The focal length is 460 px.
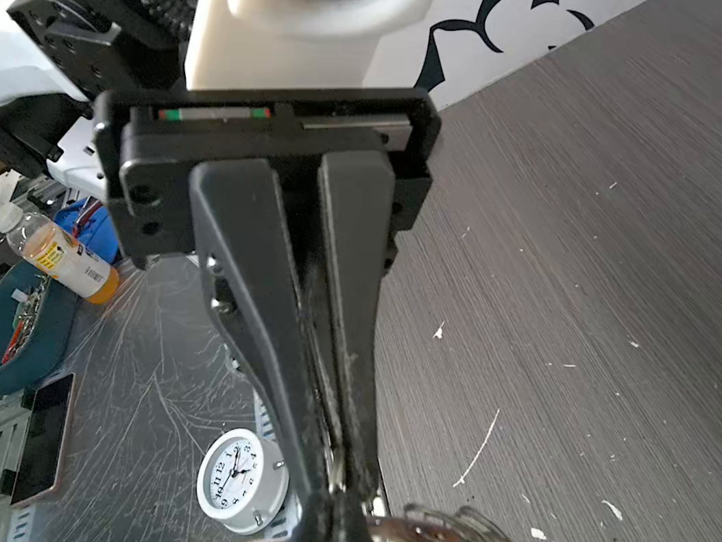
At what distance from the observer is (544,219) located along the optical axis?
1.754 ft

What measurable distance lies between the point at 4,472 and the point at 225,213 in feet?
2.40

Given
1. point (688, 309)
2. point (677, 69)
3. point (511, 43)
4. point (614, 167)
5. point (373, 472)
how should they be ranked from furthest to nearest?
point (511, 43) → point (677, 69) → point (614, 167) → point (688, 309) → point (373, 472)

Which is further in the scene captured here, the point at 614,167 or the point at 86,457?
the point at 86,457

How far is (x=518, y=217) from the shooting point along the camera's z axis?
0.55m

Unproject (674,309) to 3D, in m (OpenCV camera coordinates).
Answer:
(0.283, 0.031, 0.439)

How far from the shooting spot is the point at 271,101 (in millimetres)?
136

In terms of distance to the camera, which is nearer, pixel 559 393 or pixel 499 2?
pixel 559 393

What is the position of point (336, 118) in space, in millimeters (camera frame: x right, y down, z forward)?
(-8, -44, 140)

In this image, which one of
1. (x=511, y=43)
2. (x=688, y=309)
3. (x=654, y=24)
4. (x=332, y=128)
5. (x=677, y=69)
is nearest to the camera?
(x=332, y=128)

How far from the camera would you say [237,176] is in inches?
4.54

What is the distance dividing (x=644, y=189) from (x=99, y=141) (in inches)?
21.29

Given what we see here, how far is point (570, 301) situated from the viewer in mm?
477

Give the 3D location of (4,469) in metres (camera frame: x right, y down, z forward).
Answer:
(-0.495, 0.257, 0.616)

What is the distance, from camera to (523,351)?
0.47 m

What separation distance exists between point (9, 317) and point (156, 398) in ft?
1.34

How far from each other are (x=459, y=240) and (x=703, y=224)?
9.25 inches

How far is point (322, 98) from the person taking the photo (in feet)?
0.46

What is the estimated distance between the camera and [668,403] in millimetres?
404

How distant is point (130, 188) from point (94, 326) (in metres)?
0.73

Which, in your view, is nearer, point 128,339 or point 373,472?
point 373,472

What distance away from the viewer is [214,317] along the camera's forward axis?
0.447ft

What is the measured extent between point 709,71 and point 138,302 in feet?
2.71
